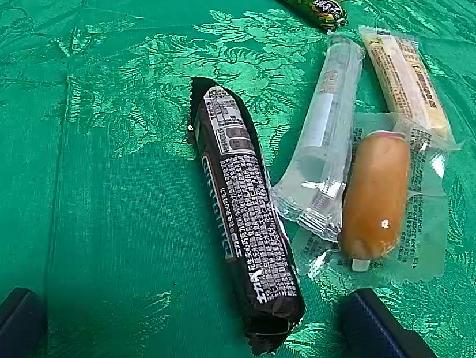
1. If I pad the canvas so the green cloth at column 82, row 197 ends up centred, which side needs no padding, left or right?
right
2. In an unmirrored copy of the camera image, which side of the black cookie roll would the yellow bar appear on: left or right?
right
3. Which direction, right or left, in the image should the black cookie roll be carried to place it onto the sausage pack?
right
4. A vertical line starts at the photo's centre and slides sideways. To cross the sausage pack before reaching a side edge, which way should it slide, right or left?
right
